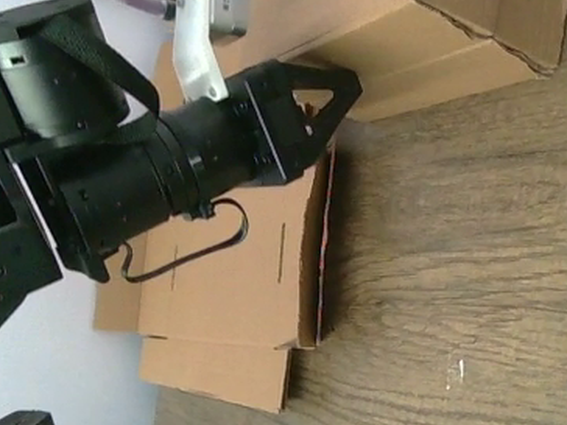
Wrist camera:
Could you estimate how far point 521,53 is from the camera? Looks like 0.352 m.
State how much farther from the camera point 407,424 is than point 203,117. I'd say 0.082 m.
Estimate, in the real 3D scene, the distance from point 393,203 to point 287,50. Roughly 0.149 m.
Estimate the distance from the camera to point 287,50. That's 0.404 m.
